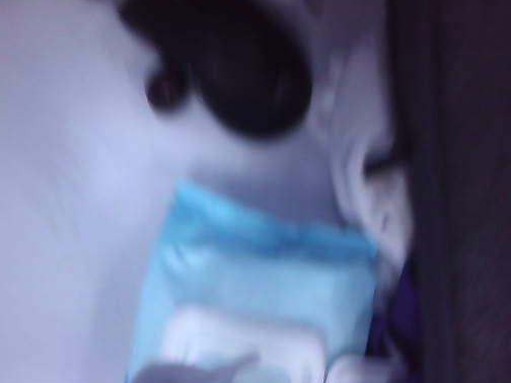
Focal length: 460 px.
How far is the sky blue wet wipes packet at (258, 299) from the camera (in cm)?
23.7
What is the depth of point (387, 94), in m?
0.225
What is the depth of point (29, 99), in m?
0.300
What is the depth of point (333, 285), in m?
0.231
